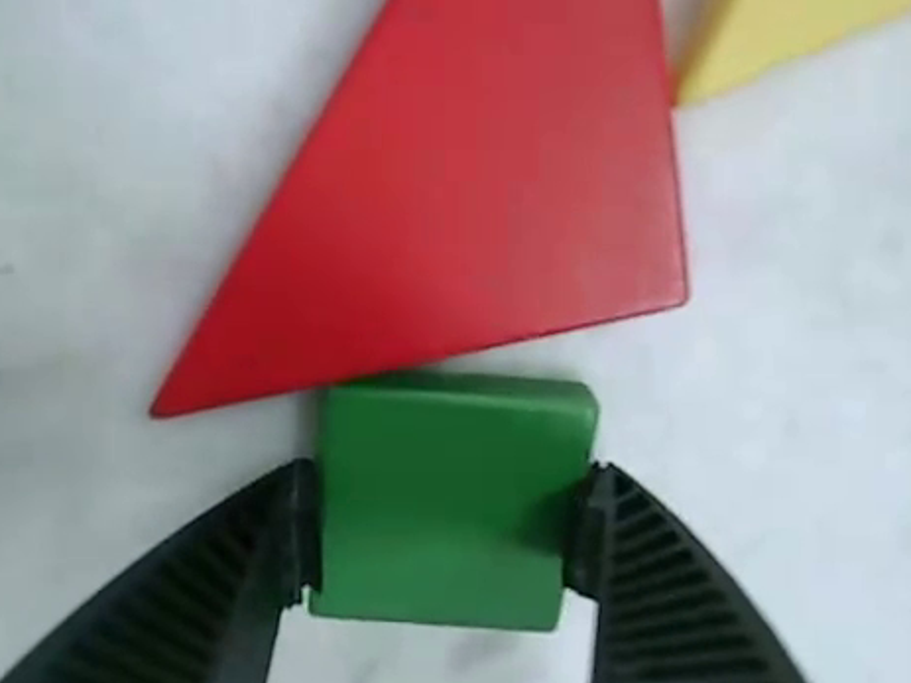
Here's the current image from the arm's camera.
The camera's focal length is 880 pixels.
how wide would u say the glossy green square @ (x=453, y=491) is

3 cm

Report the depth value at the glossy green square @ (x=453, y=491).

12 cm

From the camera, how far is the smooth red triangle @ (x=488, y=193)?

10 cm

Estimate the real-world distance between the glossy green square @ (x=453, y=491) and the smooth red triangle @ (x=488, y=193).

4 cm

